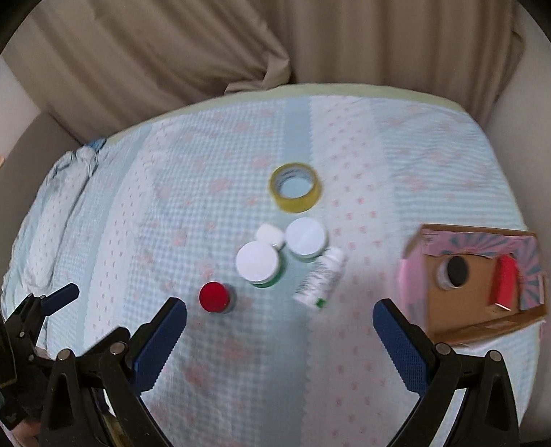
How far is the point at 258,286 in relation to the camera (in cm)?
35.5

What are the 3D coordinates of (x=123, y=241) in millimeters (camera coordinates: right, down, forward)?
(-388, 41, 468)

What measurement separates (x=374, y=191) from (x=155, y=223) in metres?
0.49

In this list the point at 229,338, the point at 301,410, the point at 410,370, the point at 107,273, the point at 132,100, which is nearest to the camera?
the point at 410,370

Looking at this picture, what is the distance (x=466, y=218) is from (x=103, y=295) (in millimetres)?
856

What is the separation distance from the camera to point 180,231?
1.458 ft

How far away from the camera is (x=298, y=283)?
355 mm

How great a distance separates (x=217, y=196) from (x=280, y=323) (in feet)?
0.97

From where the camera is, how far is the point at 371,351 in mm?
279

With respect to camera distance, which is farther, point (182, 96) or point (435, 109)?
point (182, 96)

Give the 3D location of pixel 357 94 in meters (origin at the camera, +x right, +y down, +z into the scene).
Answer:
(0.246, -0.396, 0.558)

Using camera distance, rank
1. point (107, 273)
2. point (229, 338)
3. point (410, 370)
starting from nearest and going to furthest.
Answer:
point (410, 370)
point (229, 338)
point (107, 273)

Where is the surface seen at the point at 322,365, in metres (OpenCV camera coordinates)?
(0.072, 0.217, 0.285)

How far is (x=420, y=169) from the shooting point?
1.341 feet

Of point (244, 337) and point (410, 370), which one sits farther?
point (244, 337)

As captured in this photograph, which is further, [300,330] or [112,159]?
[112,159]

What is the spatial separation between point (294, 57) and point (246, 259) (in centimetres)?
68.0

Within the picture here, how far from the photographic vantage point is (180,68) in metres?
0.61

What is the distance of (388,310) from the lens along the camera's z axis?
0.09m

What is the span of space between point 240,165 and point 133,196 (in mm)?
327

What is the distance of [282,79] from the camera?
0.64 meters

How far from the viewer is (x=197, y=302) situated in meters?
0.37

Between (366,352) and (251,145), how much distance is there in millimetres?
508
